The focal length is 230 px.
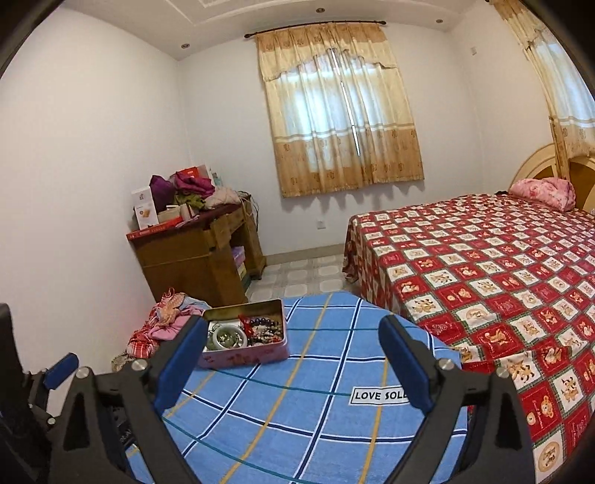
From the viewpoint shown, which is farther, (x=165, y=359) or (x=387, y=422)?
(x=387, y=422)

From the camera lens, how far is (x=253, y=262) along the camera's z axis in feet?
7.081

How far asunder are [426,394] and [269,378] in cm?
35.7

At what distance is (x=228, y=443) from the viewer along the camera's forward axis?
0.239 meters

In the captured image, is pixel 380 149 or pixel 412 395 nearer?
pixel 412 395

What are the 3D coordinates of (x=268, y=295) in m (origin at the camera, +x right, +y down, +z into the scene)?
(-0.186, 0.347, 1.892)

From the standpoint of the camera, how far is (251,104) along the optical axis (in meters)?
1.944

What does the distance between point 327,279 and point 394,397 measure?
169.6cm

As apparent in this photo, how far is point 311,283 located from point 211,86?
2.322 m

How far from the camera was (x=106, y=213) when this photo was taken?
1044mm

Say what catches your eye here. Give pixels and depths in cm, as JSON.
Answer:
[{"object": "cloth", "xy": [316, 410], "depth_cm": 28.4}, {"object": "red patterned cover", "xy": [483, 268], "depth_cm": 49.0}]

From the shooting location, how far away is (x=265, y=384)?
0.355 meters

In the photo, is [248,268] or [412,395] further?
[248,268]

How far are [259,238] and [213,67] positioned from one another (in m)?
2.090

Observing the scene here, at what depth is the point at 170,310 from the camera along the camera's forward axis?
1168 millimetres

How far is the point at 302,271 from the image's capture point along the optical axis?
221.7cm

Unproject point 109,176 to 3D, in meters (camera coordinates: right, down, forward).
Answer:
(-1.165, -0.500, 1.062)

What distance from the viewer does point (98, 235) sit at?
975 mm
